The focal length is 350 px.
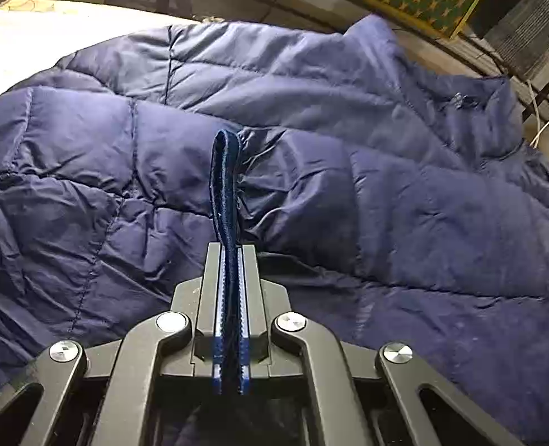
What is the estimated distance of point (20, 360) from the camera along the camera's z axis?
0.085 metres

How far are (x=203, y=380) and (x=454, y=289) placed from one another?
0.145 metres

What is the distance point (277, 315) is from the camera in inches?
3.62

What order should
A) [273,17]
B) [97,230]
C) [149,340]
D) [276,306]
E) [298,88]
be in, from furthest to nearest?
[273,17] > [298,88] > [97,230] > [276,306] > [149,340]

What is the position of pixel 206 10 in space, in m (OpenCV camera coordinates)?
(-0.167, -0.551, 0.766)

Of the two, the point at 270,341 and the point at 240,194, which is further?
the point at 240,194

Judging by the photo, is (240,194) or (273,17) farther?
(273,17)

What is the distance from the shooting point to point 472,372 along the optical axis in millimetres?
143

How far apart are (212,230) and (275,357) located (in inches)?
2.63

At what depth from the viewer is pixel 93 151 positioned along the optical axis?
13.3cm

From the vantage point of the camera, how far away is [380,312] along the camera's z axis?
5.69 inches

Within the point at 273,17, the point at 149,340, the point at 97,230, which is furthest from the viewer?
the point at 273,17

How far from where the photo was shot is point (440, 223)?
0.186 m

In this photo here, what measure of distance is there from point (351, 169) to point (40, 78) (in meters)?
0.187

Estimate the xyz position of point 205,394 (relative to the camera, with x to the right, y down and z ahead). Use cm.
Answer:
(-1.5, 4.2, 7.6)

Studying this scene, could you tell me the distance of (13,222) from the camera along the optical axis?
10.4 centimetres

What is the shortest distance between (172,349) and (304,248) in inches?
3.09

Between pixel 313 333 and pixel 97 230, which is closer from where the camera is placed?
pixel 313 333

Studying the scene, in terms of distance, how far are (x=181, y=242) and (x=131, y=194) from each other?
0.094 ft

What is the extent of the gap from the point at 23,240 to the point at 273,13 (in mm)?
980

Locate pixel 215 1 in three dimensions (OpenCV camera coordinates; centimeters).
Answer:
(-14.6, -59.5, 78.6)

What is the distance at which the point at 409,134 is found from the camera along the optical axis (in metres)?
0.223

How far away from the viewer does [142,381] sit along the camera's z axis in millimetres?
63
